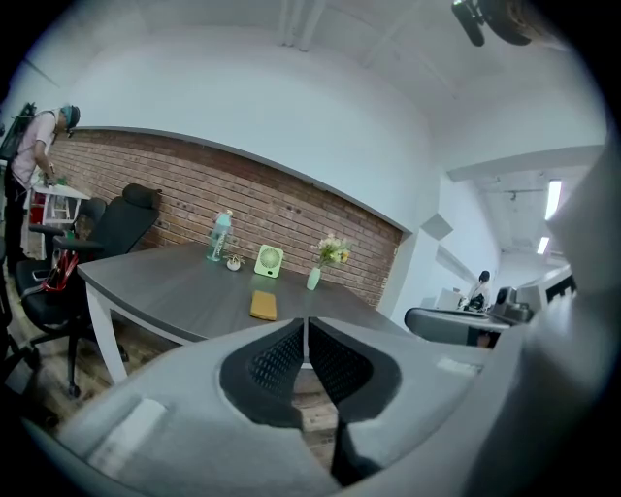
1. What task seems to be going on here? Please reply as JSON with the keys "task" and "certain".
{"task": "an empty gripper is facing a table with small items, possibly about to pick one up", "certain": false}
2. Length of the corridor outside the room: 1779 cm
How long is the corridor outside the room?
The corridor outside the room is 1779 cm long.
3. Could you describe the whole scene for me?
A gripper with dark, textured fingers points toward a dark-topped table holding a few small items, including flowers in a vase and a yellow object. Behind the table is a brick wall with a white wall above it, and black office chairs stand to the left. People can be seen in the background on both sides of the room.
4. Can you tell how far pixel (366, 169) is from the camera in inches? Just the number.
41.4
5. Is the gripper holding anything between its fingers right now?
No, there is nothing between its fingers.
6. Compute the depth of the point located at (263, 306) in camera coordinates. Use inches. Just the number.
16.8
